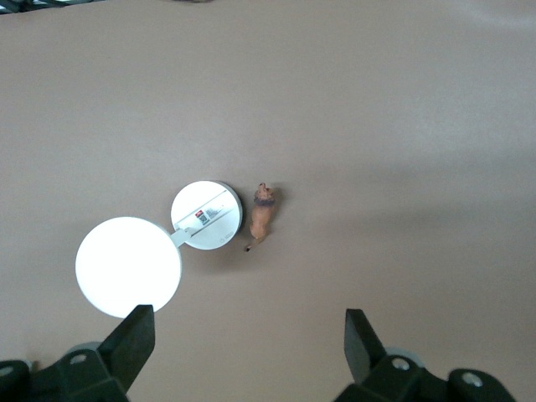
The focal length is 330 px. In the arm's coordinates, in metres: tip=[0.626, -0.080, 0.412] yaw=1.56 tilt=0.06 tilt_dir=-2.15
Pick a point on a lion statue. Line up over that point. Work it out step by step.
Lion statue: pixel (263, 216)
Going straight down, the gripper lands at: (277, 226)
Error right in the image ≈ -0.020 m
Error up in the image ≈ 0.024 m
Image right, in the arm's axes = (cos(yaw), sin(yaw)) = (cos(1.56), sin(1.56)) = (0.011, 1.000)
Image up, in the arm's axes = (-sin(yaw), cos(yaw)) = (-1.000, 0.011)
Move = error right × image right + error up × image up = -0.020 × (0.011, 1.000) + 0.024 × (-1.000, 0.011) = (-0.024, -0.020) m
Goal = tip + move = (0.626, -0.080) + (-0.024, -0.020) = (0.602, -0.100) m
Distance to move = √((-0.024)² + (-0.020)²) = 0.031 m
Lined up before the move (within 0.02 m)? 0.031 ≥ 0.02, so no
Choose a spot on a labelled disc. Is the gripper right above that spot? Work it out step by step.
Labelled disc: pixel (207, 216)
Going straight down, the gripper lands at: (277, 226)
Error right in the image ≈ -0.119 m
Error up in the image ≈ 0.023 m
Image right, in the arm's axes = (cos(yaw), sin(yaw)) = (cos(1.56), sin(1.56)) = (0.011, 1.000)
Image up, in the arm's axes = (-sin(yaw), cos(yaw)) = (-1.000, 0.011)
Move = error right × image right + error up × image up = -0.119 × (0.011, 1.000) + 0.023 × (-1.000, 0.011) = (-0.024, -0.119) m
Goal = tip + move = (0.626, -0.080) + (-0.024, -0.119) = (0.602, -0.199) m
Distance to move = √((-0.024)² + (-0.119)²) = 0.121 m
Lined up (within 0.02 m)? 0.121 ≥ 0.02, so no
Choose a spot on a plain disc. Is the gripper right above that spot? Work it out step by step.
Plain disc: pixel (127, 267)
Going straight down, the gripper lands at: (277, 226)
Error right in the image ≈ -0.163 m
Error up in the image ≈ -0.017 m
Image right, in the arm's axes = (cos(yaw), sin(yaw)) = (cos(1.56), sin(1.56)) = (0.011, 1.000)
Image up, in the arm's axes = (-sin(yaw), cos(yaw)) = (-1.000, 0.011)
Move = error right × image right + error up × image up = -0.163 × (0.011, 1.000) + (-0.017) × (-1.000, 0.011) = (0.015, -0.163) m
Goal = tip + move = (0.626, -0.080) + (0.015, -0.163) = (0.641, -0.243) m
Distance to move = √(0.015² + (-0.163)²) = 0.164 m
Lined up (within 0.02 m)? 0.164 ≥ 0.02, so no
